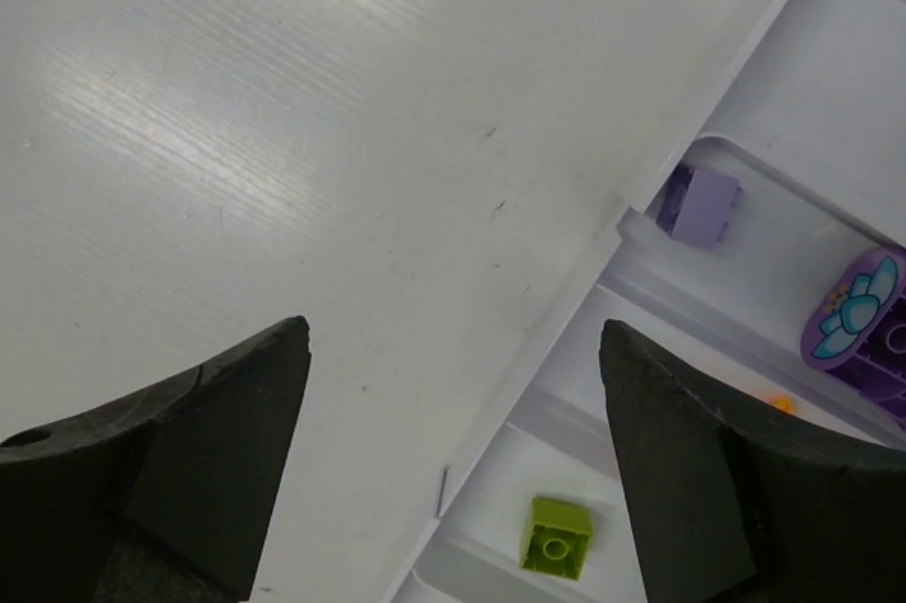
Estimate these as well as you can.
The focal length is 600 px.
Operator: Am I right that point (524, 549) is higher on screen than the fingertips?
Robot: No.
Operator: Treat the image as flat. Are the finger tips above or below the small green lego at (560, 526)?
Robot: In the image, the finger tips are above the small green lego at (560, 526).
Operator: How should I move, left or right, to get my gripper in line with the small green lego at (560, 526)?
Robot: Right.
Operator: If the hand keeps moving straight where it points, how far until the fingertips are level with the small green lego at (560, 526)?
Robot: The small green lego at (560, 526): 0.008m.
